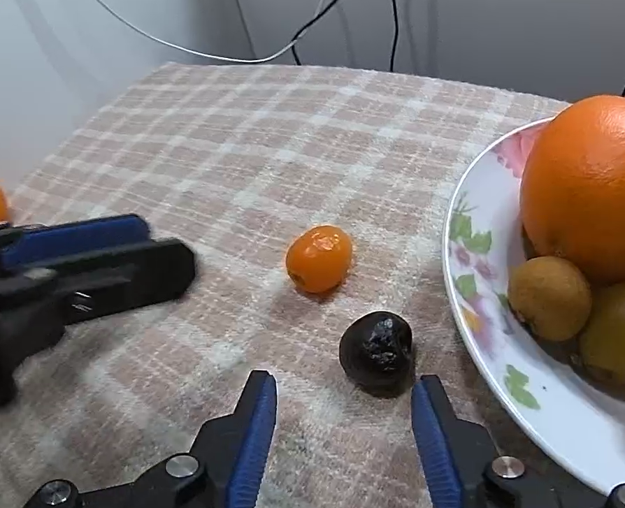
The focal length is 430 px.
In the depth comparison of the spot at [433, 362] and the checked cloth located at [224, 157], the closer one is the spot at [433, 362].
The camera is separated from the spot at [18, 410] by 0.16 m.
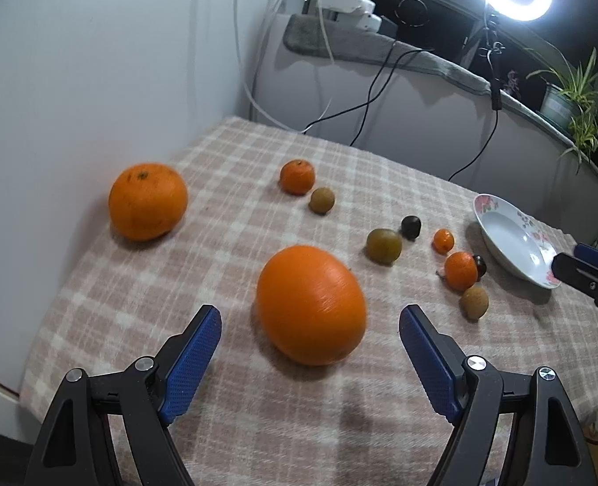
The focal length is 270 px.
In the depth comparison of the big orange located at [311, 304] and the spot at [208, 342], the closer one is the spot at [208, 342].
The camera is separated from the spot at [261, 187] by 0.29 m.
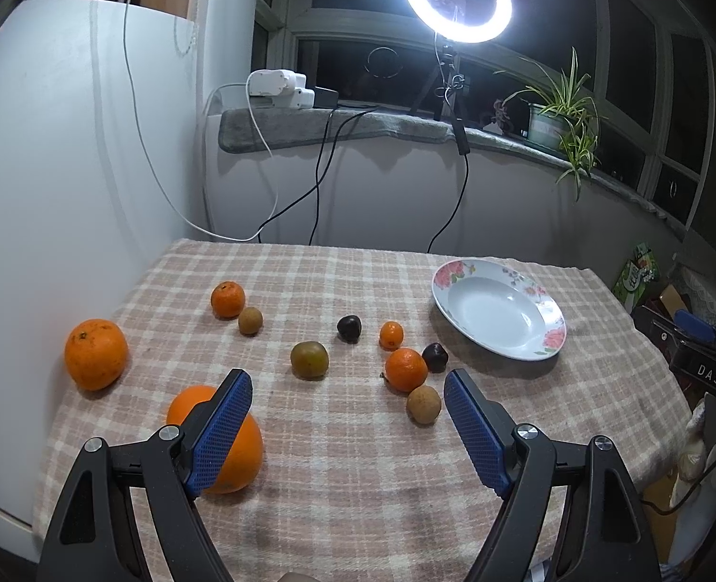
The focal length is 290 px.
In the depth comparison of the spot at [492, 428] and the small brown fruit located at [423, 404], the closer one is the spot at [492, 428].
The camera is separated from the spot at [490, 291] by 0.37 m.
